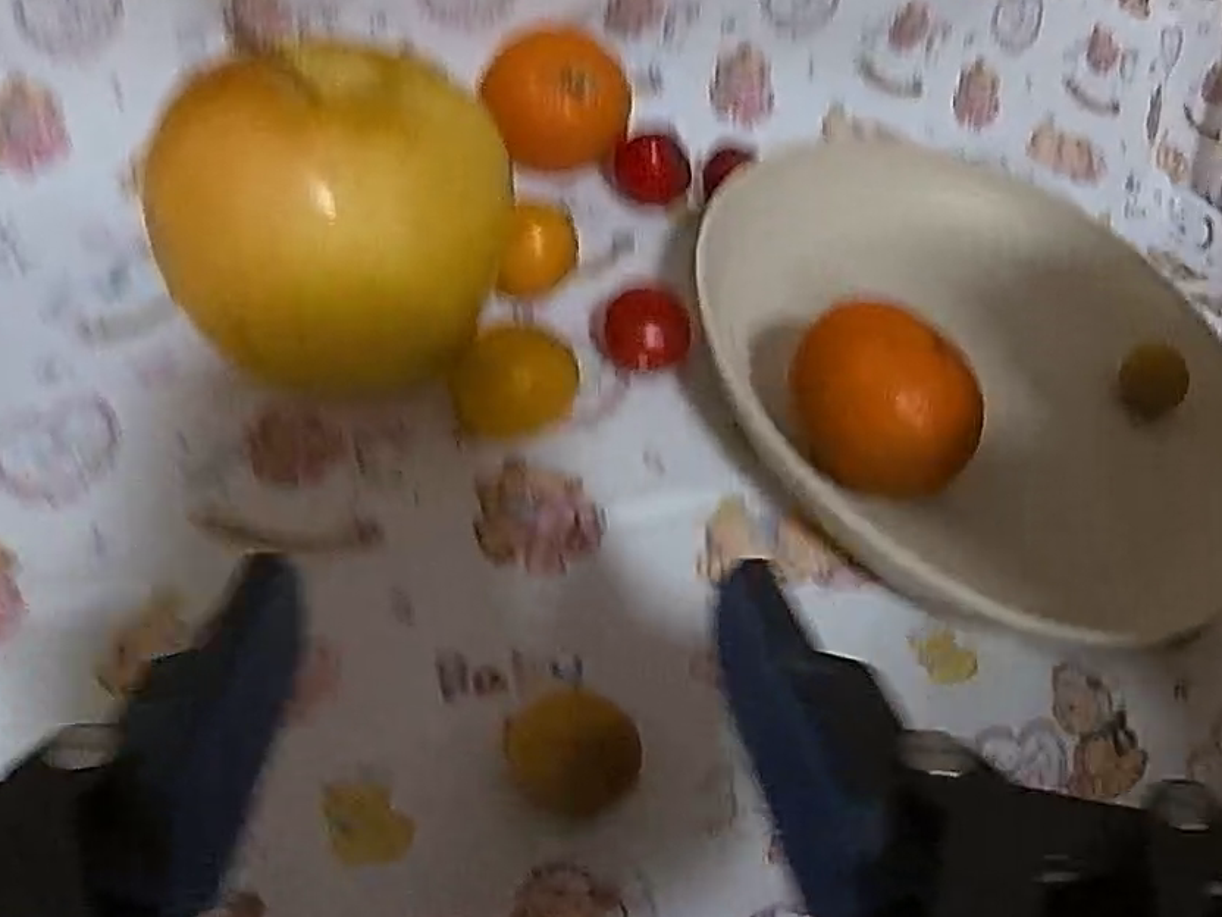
### Jaw opening for the big yellow apple in mm? No need to be exact. Tell me briefly.
It measures about 84 mm.

### distance the cream plate located at 1077,241 and the big yellow apple located at 329,213
(Unit: mm) No need to be exact. Tell me briefly.
Looks like 260 mm.

### need distance the small yellow fruit located at 1152,379 to the small yellow-orange fruit located at 570,754
(Unit: mm) No need to be exact. Tell me briefly.
~220 mm

